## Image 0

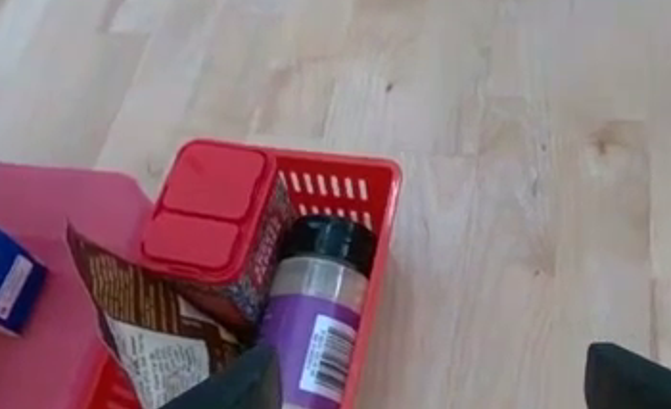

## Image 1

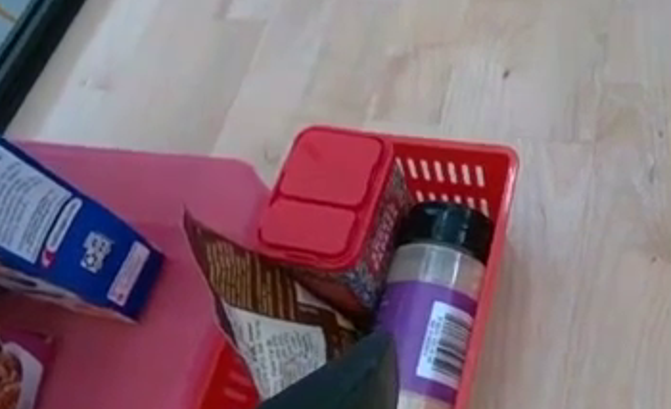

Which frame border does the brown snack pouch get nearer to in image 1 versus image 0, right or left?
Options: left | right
right
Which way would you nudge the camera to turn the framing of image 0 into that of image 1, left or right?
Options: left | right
left
